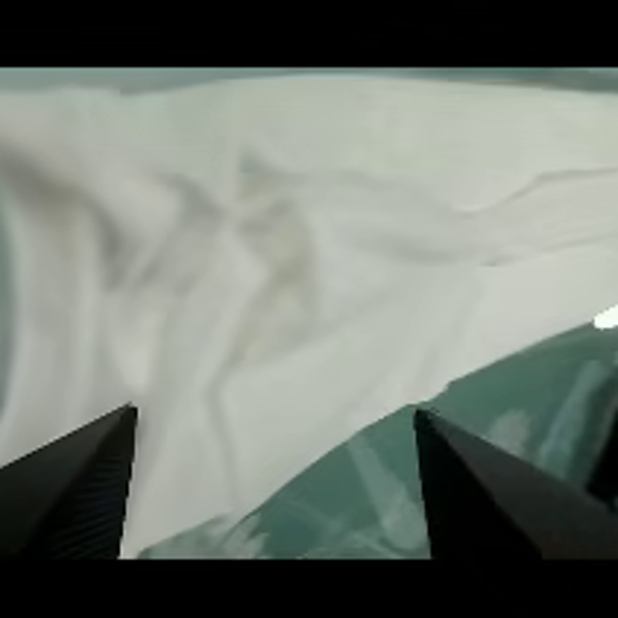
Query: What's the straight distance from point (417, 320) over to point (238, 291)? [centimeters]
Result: 13.7 centimeters.
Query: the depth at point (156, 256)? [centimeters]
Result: 23.8 centimeters.
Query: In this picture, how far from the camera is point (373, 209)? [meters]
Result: 0.311 meters.
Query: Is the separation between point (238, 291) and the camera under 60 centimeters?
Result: Yes.
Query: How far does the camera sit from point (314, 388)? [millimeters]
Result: 340 millimeters.
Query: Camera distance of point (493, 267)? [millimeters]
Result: 417 millimeters.
